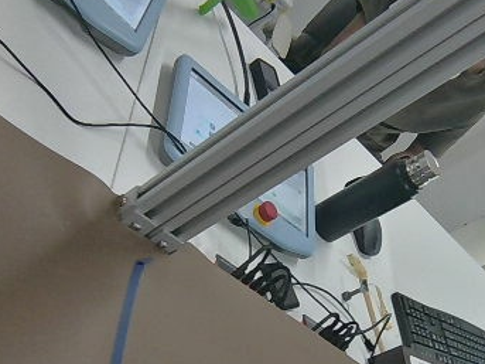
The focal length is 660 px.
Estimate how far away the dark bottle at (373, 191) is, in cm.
107.9
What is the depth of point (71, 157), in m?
0.744
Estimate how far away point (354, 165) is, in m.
1.369
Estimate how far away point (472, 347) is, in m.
1.435
